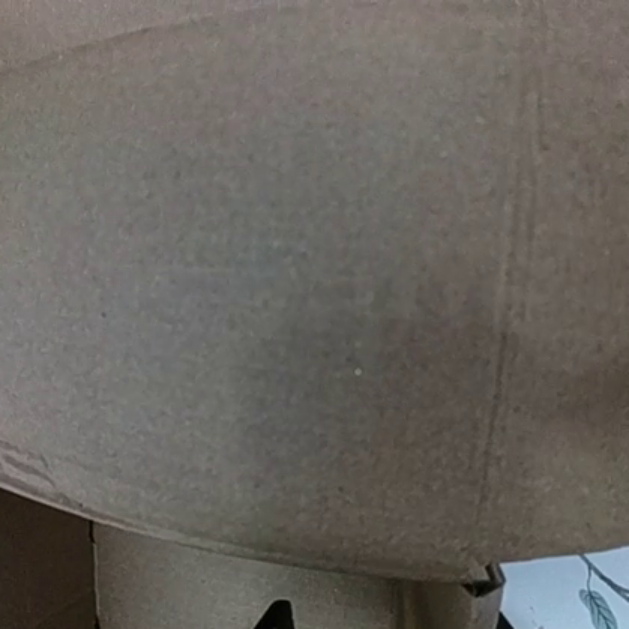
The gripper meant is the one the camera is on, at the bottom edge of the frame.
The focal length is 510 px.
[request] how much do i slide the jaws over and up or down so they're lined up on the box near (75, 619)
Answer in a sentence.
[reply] The move is 8.9 centimetres to the left and 3.5 centimetres down.
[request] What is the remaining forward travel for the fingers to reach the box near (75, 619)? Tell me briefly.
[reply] 1.5 centimetres ahead.
